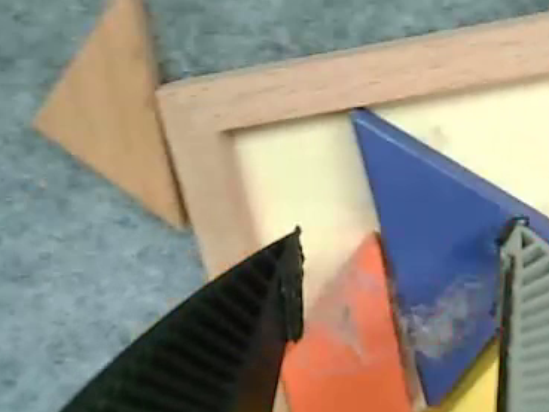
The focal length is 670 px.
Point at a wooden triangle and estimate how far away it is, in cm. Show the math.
Position in the image: (97, 113)
Edge pixels: (35, 125), (155, 103)
Apparent size = √((155 − 35)² + (125 − 103)²) = 122 px
True size ≈ 2.4 cm
Distance = focal length × true size ÷ apparent size = 670 × 2.4 ÷ 122 = 13.2 cm
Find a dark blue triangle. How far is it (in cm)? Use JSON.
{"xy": [444, 217], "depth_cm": 12.9}
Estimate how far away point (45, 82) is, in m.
0.135
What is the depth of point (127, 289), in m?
0.147
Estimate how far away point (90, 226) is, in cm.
14.3
